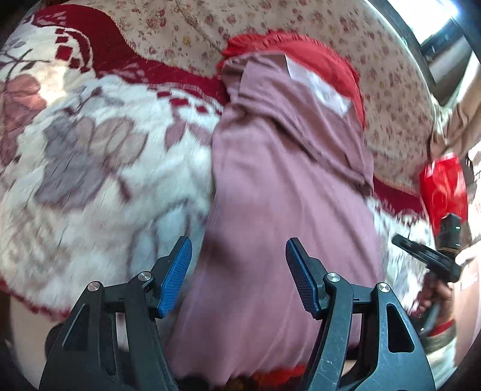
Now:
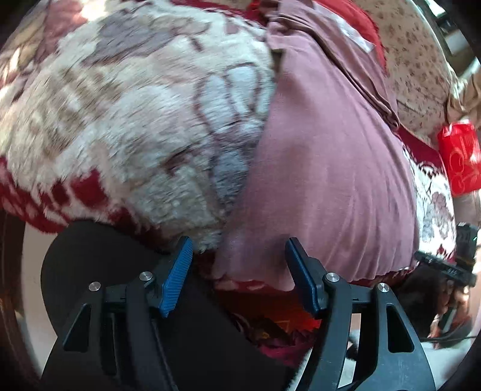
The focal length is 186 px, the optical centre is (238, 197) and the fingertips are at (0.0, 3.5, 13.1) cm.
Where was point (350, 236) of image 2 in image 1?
[284, 343]
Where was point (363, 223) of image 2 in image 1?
[300, 329]
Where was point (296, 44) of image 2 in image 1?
[244, 151]
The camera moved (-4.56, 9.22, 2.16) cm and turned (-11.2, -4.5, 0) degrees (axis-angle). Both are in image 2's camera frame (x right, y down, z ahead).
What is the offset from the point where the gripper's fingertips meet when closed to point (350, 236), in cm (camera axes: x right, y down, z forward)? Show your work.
In image 1: (284, 343)
Lens distortion: too large to triangulate
Estimated depth ≈ 15.0 cm
Right of the camera ≈ 10.6 cm
Down from the camera ≈ 3.8 cm
Offset = (right, down, depth) - fingertips = (10.6, 3.8, 15.0) - (0.0, 3.5, 13.1) = (10.6, 0.3, 1.9) cm
Between the fingers? no
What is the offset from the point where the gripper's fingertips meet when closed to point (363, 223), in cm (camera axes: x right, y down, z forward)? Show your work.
In image 1: (300, 329)
Lens distortion: too large to triangulate
Estimated depth ≈ 15.6 cm
Right of the camera ≈ 12.7 cm
Down from the camera ≈ 2.7 cm
Offset = (right, down, depth) - fingertips = (12.7, 2.7, 15.6) - (0.0, 3.5, 13.1) = (12.7, -0.8, 2.5) cm
Between the fingers? no
